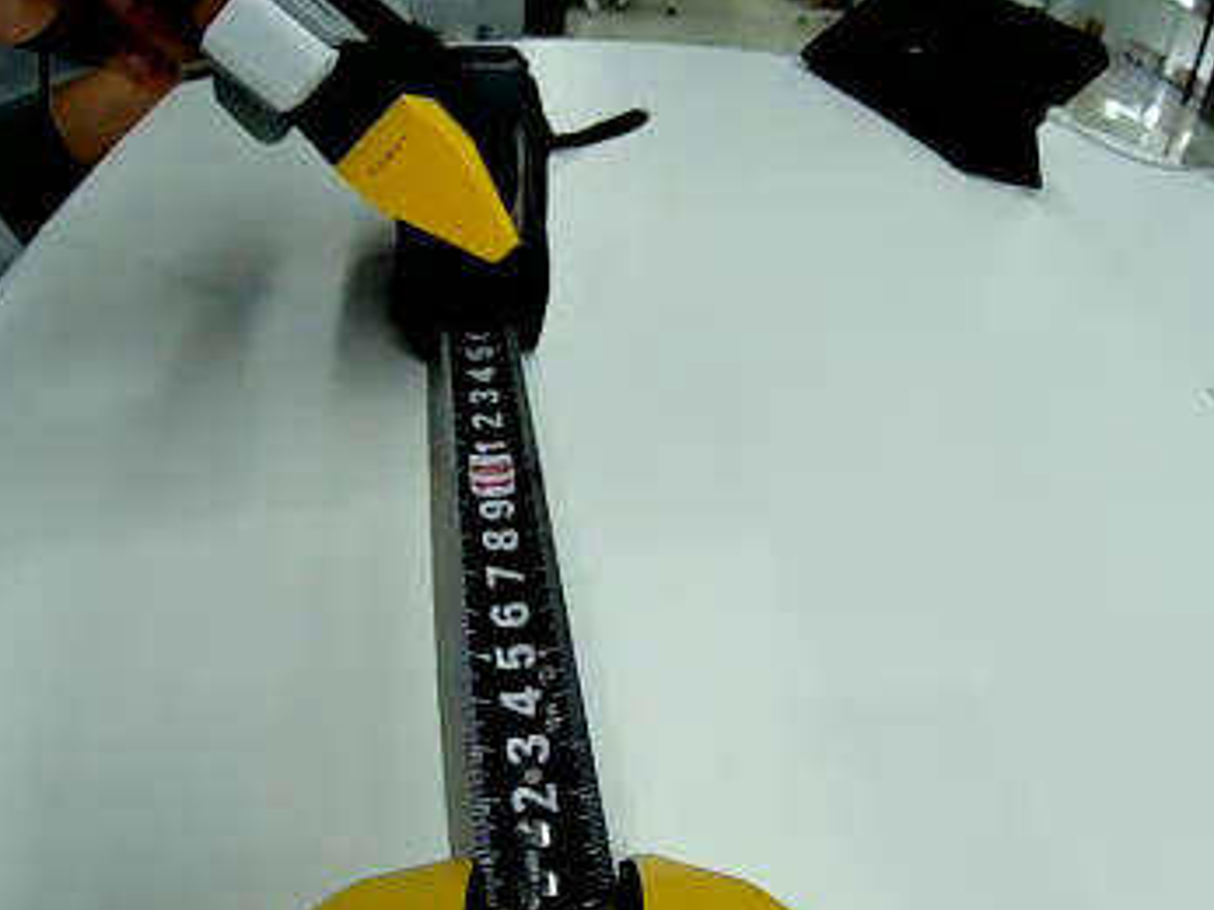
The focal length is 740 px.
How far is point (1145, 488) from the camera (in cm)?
20.9
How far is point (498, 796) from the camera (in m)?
0.116
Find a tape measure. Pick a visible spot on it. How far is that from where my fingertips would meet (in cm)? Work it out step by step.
Where the fingertips would meet: pixel (576, 837), depth ≈ 12.5 cm
Tape measure: pixel (533, 813), depth ≈ 11.4 cm
Forward = object depth − fingertip depth = 11.4 − 12.5 = -1.1 cm
Right of the fingertips ≈ -0.7 cm
Down from the fingertips ≈ -1.0 cm
Total distance = √(forward² + right² + down²) = √((-1.1)² + (-0.7)² + (-1.0)²) = 1.6 cm
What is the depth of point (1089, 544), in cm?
19.0
